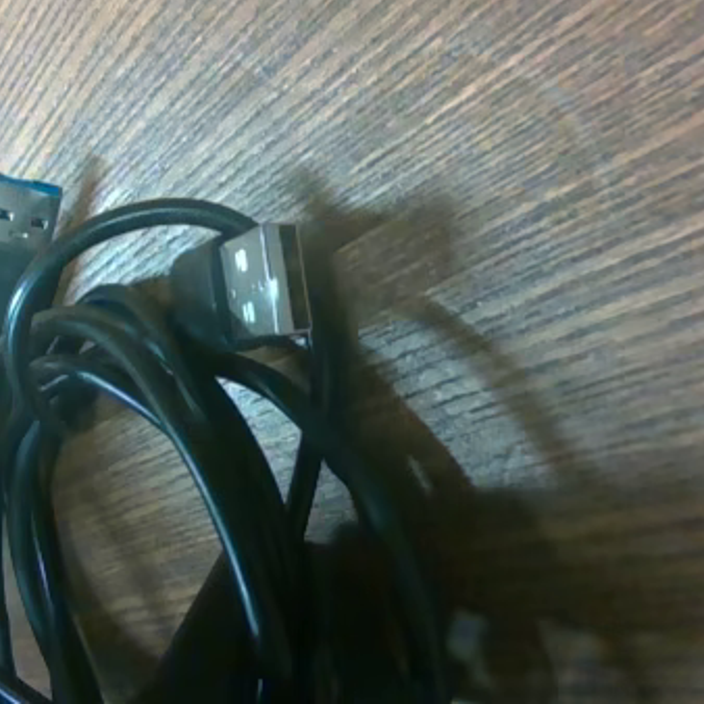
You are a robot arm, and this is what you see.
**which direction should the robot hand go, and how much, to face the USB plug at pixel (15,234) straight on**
left 5.1 cm, then up 3.4 cm

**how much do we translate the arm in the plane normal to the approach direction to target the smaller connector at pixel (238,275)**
left 0.6 cm, then up 4.1 cm

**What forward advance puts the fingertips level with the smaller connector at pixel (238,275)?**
1.0 cm

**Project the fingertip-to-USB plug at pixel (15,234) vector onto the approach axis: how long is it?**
5.1 cm

